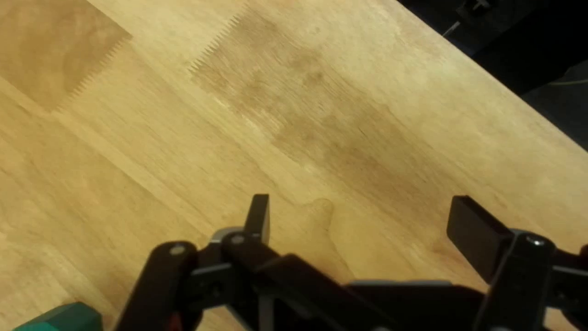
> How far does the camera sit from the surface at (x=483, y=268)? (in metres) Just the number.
0.133
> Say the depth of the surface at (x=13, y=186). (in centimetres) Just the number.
22.0
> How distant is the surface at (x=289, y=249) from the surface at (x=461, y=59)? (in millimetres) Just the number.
193
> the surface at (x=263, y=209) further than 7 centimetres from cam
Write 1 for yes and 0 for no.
1
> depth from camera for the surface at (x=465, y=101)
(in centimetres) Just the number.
25.5
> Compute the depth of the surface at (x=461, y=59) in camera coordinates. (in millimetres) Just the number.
258
